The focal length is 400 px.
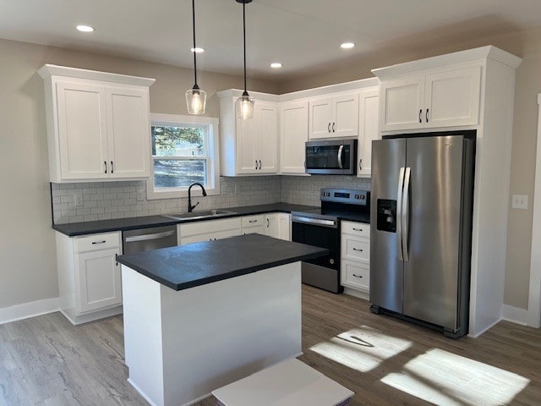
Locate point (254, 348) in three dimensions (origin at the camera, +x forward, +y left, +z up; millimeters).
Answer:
(2762, 113, -998)

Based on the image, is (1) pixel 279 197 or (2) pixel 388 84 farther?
(1) pixel 279 197

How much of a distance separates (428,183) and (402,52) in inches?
67.0

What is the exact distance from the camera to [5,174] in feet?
12.3

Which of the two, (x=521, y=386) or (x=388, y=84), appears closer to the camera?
(x=521, y=386)

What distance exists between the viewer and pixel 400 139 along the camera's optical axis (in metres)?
3.57

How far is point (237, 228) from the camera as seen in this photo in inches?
189

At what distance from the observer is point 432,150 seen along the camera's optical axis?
3.34m

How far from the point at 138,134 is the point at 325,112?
214 centimetres

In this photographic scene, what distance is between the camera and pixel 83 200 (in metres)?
4.16

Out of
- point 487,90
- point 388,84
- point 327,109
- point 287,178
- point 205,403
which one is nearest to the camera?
point 205,403

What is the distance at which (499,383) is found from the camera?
274cm

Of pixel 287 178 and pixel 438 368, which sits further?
pixel 287 178

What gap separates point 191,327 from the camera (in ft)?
8.00

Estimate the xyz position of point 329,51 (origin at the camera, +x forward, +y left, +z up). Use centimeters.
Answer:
(422, -62, 160)

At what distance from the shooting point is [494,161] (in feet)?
11.3

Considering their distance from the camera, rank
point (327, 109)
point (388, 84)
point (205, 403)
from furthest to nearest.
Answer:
point (327, 109) > point (388, 84) > point (205, 403)

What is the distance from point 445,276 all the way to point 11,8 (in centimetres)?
397

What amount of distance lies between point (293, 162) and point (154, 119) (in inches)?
70.9

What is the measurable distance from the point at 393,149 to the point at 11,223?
11.9ft

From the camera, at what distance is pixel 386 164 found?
3.67 m

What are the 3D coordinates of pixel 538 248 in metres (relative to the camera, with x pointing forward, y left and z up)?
(3.56, -2.38, -0.40)

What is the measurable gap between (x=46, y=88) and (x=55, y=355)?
2.40 meters
